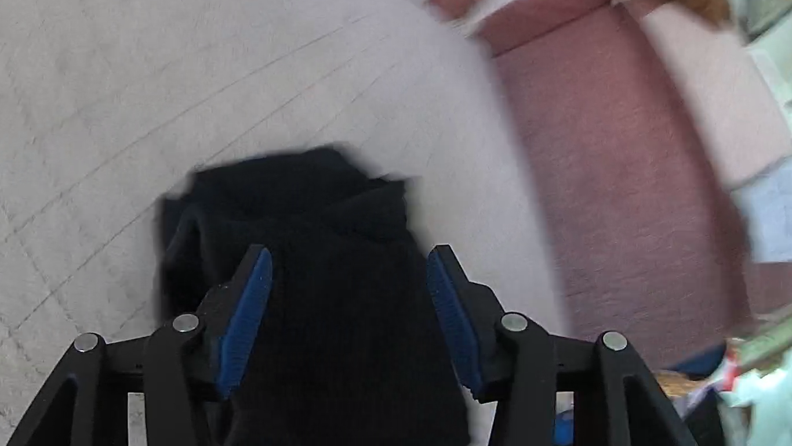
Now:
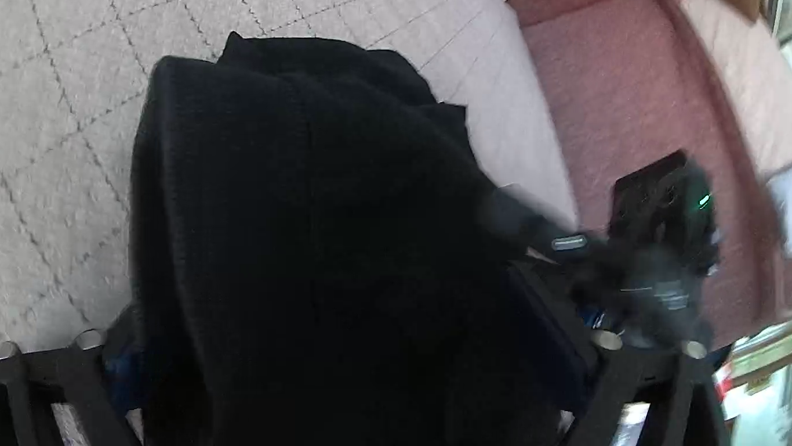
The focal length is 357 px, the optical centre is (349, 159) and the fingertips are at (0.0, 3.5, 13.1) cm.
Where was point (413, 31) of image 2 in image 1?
[357, 108]
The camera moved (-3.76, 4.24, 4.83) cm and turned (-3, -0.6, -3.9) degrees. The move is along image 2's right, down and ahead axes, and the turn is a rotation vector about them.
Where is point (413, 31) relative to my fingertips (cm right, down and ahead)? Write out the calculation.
Same point in image 1: (357, 108)
Lens distortion: too large to triangulate
Estimated depth ≈ 27.1 cm
Right of the camera ≈ 5.1 cm
Down from the camera ≈ -10.3 cm
From the fingertips = (right, down, depth) - fingertips = (5.1, -10.3, 27.1) - (0.0, 3.5, 13.1) = (5.1, -13.8, 14.0) cm
Between the fingers? no
